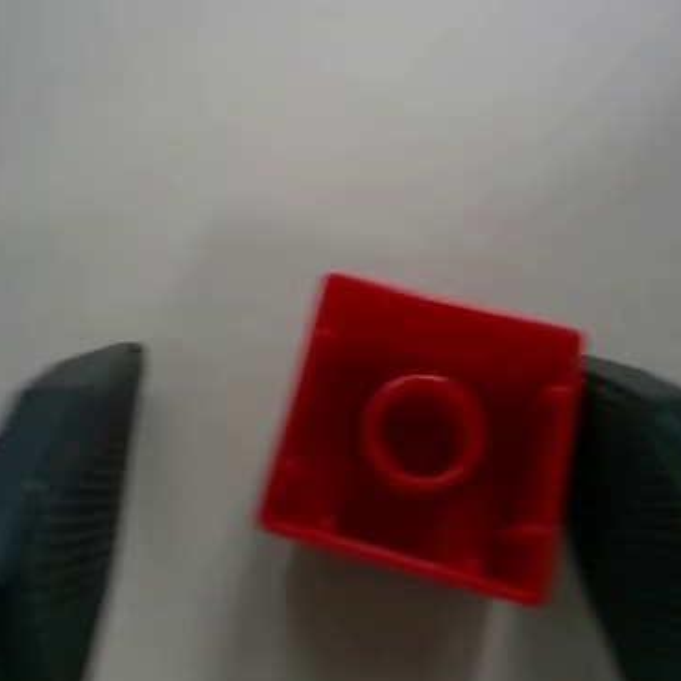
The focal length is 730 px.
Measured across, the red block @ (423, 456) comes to 3 cm.
